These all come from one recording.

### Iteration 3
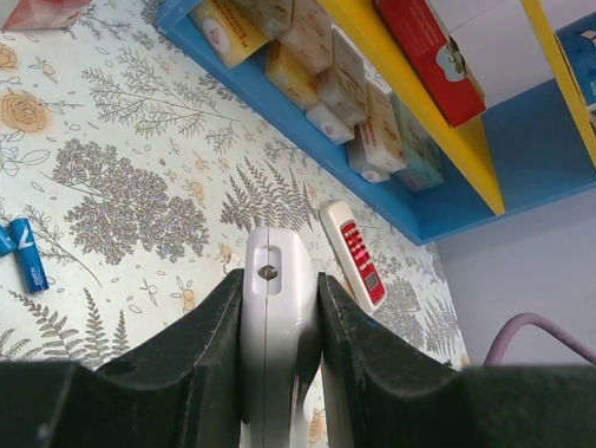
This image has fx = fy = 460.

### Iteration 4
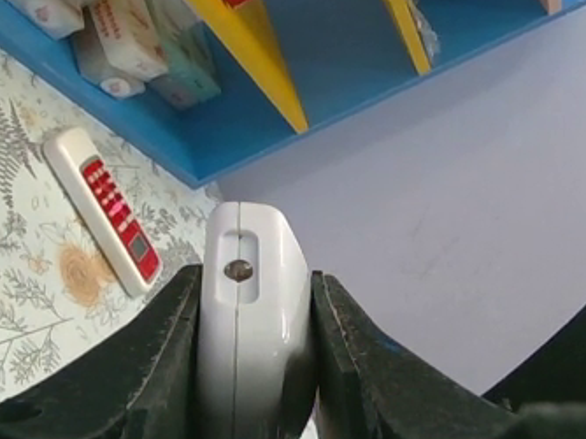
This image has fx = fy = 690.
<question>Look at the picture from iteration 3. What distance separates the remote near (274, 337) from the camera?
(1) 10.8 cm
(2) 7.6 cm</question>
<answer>(1)</answer>

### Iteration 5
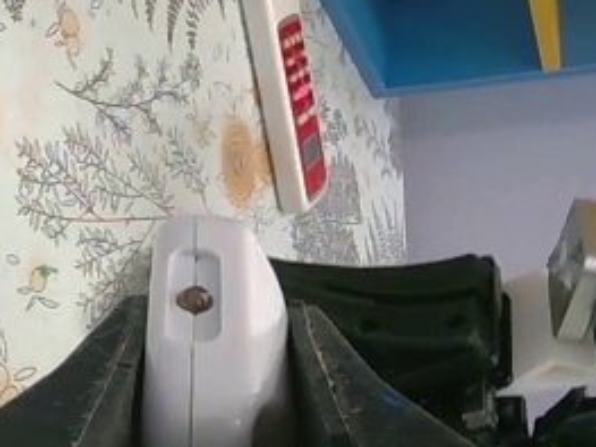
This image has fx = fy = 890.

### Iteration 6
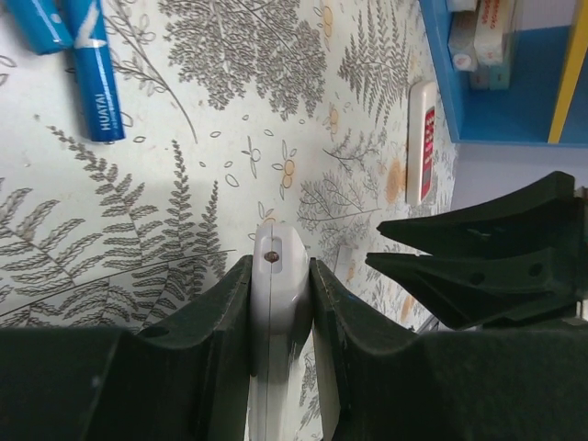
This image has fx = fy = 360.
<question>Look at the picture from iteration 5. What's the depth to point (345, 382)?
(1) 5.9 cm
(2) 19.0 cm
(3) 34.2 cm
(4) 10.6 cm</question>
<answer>(4)</answer>
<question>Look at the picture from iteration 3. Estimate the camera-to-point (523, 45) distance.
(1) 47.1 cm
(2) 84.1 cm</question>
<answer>(2)</answer>
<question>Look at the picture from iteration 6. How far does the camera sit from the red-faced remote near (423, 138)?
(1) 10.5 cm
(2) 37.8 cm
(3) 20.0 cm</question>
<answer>(2)</answer>
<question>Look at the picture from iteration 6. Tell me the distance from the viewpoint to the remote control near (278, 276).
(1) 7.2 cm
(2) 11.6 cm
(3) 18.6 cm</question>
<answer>(2)</answer>
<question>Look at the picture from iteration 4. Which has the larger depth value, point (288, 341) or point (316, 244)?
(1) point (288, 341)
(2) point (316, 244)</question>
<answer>(2)</answer>
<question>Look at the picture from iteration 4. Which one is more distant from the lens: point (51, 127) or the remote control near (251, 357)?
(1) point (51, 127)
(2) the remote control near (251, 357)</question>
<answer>(1)</answer>
